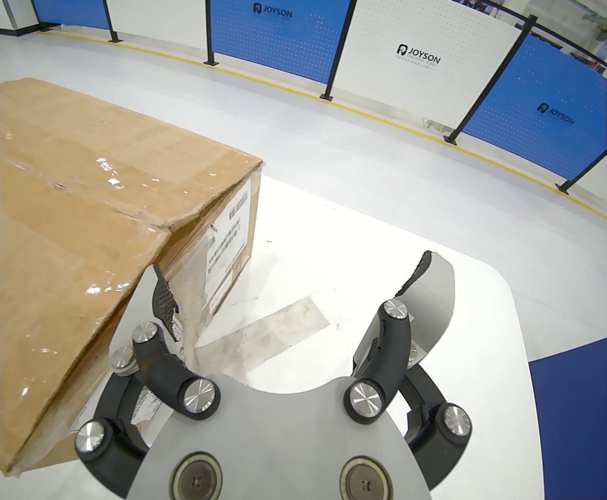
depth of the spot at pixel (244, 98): 6.9 ft
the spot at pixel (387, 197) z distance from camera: 5.2 ft
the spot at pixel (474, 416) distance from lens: 0.9 ft
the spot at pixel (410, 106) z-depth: 7.5 ft
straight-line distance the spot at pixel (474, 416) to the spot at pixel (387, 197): 4.8 ft
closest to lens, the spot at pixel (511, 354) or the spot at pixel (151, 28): the spot at pixel (511, 354)
